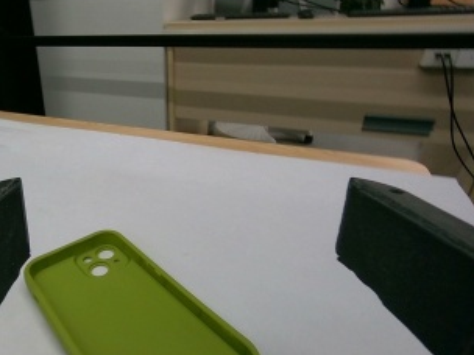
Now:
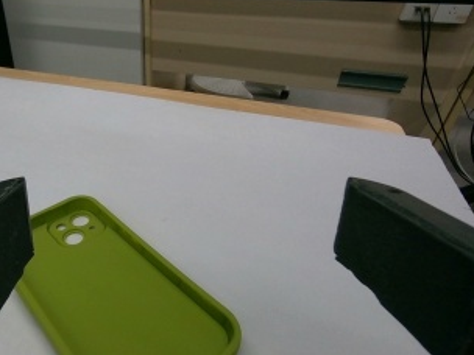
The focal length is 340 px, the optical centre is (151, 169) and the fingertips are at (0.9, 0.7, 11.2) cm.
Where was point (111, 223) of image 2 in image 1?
[135, 256]
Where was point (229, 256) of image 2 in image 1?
[250, 289]
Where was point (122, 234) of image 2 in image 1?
[145, 266]
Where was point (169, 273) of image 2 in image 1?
[190, 303]
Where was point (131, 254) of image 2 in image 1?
[153, 285]
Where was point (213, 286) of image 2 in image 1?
[234, 317]
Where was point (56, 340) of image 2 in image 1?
out of view
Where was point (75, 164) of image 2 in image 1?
[102, 202]
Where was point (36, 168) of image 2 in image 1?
[65, 206]
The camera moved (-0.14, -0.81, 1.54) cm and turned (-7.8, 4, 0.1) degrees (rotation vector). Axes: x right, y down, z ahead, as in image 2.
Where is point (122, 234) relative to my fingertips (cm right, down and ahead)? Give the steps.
Match in image 1: (145, 266)
Lens distortion: small
With the camera's turn undone = (145, 266) rotated by (7.8, -4, -0.1) degrees = (122, 218)
Shift in y = 218 - 234 = -16 px
Pixels from centre = 218 - 169 = 49 px
Depth = (focal length · move down - pixels from centre · move ahead) / shift = (340 · (-0.81) - 49 · 1.54) / (-16) = (-275.4 - 75.46) / (-16) = -350.86 / (-16) = 21.9 cm
Right of the camera = (x - centre x) · depth / focal length = (122 - 151) · 21.9 / 340 = -1.9 cm
Down from the camera = (y - centre y) · depth / focal length = (234 - 169) · 21.9 / 340 = 4.2 cm
From the fingertips = (right, down, depth) - fingertips = (-1.9, 4.2, 21.9) - (0.9, 0.7, 11.2) = (-2.8, 3.5, 10.7) cm
If I closed now, would that point be between the fingertips? no
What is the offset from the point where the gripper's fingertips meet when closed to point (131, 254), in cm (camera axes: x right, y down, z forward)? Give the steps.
Match in image 1: (153, 285)
Lens distortion: small
With the camera's turn undone = (153, 285) rotated by (7.8, -4, -0.1) degrees = (130, 236)
Shift in y = 236 - 254 = -18 px
Pixels from centre = 236 - 169 = 67 px
Depth = (focal length · move down - pixels from centre · move ahead) / shift = (340 · (-0.81) - 67 · 1.54) / (-18) = (-275.4 - 103.18) / (-18) = -378.58 / (-18) = 21.0 cm
Right of the camera = (x - centre x) · depth / focal length = (131 - 151) · 21.0 / 340 = -1.2 cm
Down from the camera = (y - centre y) · depth / focal length = (254 - 169) · 21.0 / 340 = 5.2 cm
From the fingertips = (right, down, depth) - fingertips = (-1.2, 5.2, 21.0) - (0.9, 0.7, 11.2) = (-2.1, 4.5, 9.8) cm
If I closed now, would that point be between the fingertips? no
